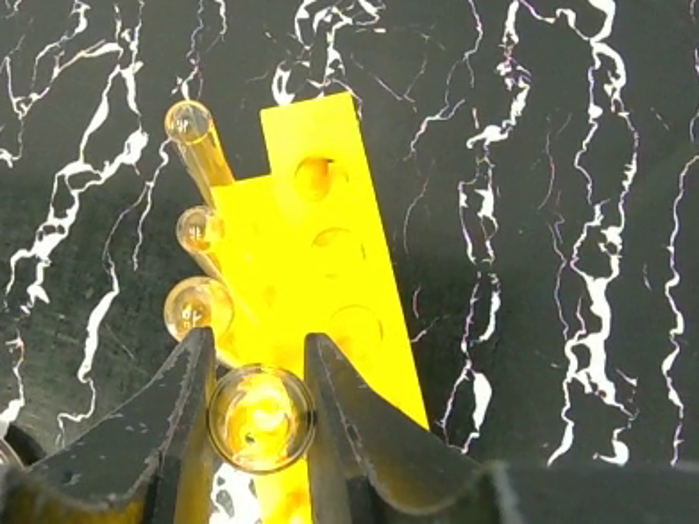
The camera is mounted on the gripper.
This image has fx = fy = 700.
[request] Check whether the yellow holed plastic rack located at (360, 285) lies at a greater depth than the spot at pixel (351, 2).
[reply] No
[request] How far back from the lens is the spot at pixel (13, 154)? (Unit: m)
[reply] 0.375 m
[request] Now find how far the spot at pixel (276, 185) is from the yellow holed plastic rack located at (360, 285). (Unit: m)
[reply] 0.053 m
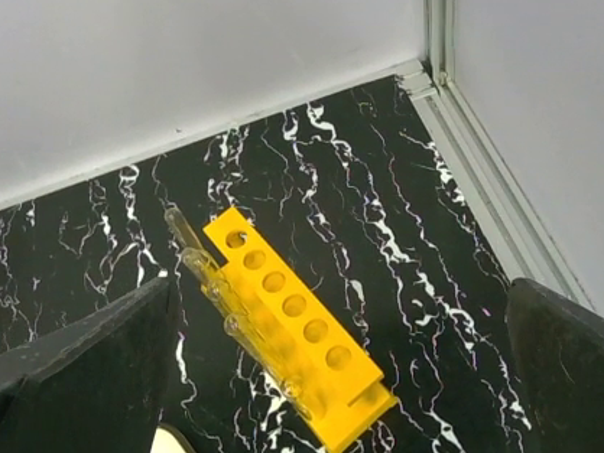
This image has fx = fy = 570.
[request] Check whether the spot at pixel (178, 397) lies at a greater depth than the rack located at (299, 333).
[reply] Yes
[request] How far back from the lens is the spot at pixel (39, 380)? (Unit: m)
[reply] 0.087 m
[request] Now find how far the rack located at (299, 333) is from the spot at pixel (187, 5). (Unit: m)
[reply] 0.382 m
